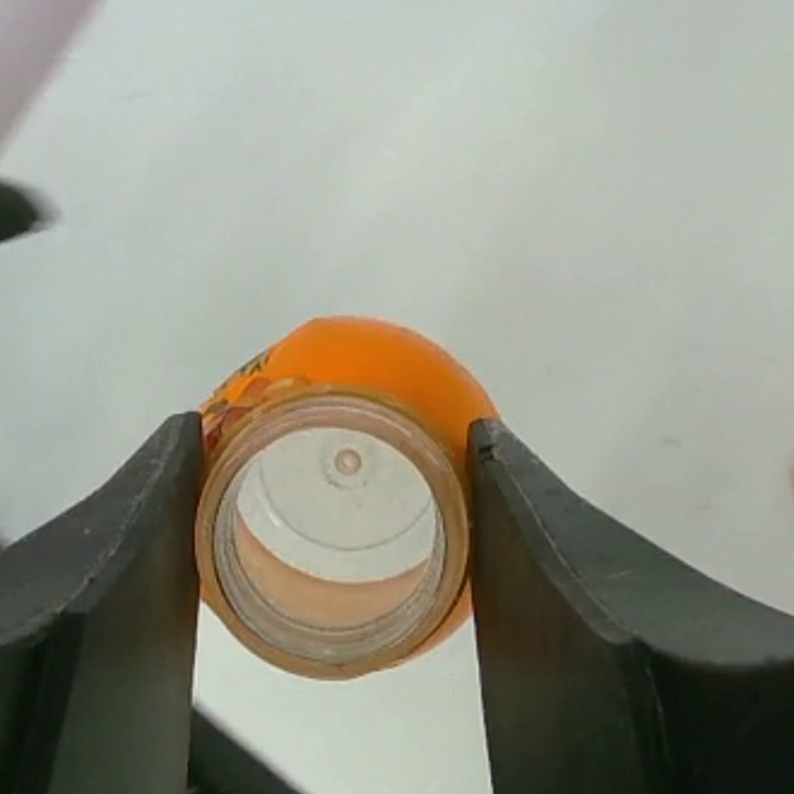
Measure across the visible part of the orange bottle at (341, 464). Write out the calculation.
Actual size ~ 6.1 cm
Endpoints: (313, 677), (361, 319)
Size in the image = sqrt((361 - 313)**2 + (677 - 319)**2) = 361 px
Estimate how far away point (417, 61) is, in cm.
62.7
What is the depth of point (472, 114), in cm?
59.3
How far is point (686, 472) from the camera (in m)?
0.462
